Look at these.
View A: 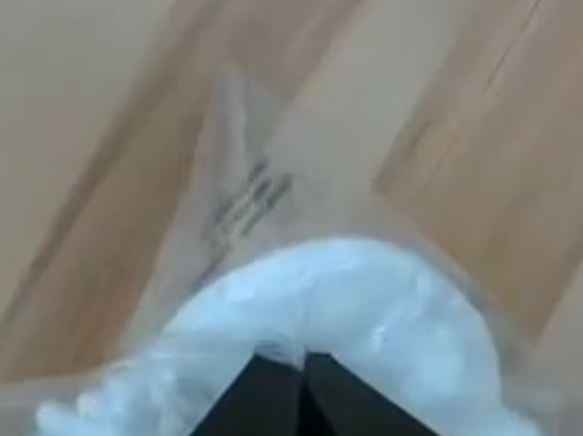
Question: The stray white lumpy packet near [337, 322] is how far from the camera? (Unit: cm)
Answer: 12.4 centimeters

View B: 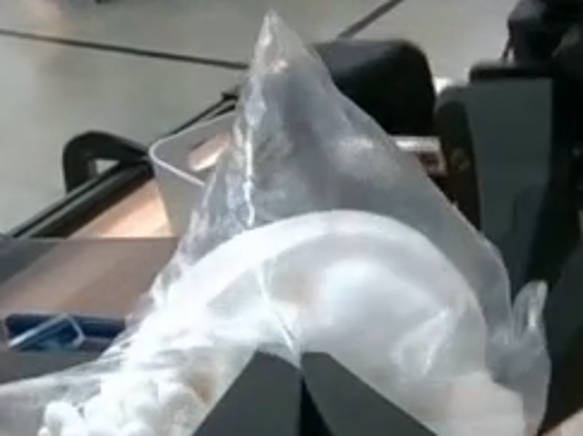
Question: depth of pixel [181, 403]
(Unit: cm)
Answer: 11.5 centimeters

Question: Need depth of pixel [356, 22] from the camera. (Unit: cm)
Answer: 380.6 centimeters

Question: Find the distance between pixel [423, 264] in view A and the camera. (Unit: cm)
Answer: 13.2 centimeters

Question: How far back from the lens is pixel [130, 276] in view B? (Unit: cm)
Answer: 47.4 centimeters

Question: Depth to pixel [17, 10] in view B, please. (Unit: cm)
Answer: 431.9 centimeters

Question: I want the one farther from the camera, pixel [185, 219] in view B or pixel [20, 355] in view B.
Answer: Pixel [185, 219] in view B

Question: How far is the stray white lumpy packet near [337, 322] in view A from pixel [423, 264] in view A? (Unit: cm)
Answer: 1.9 centimeters

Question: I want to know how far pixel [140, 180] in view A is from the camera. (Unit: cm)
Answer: 12.3 centimeters

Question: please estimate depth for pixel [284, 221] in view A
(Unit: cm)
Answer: 12.9 centimeters

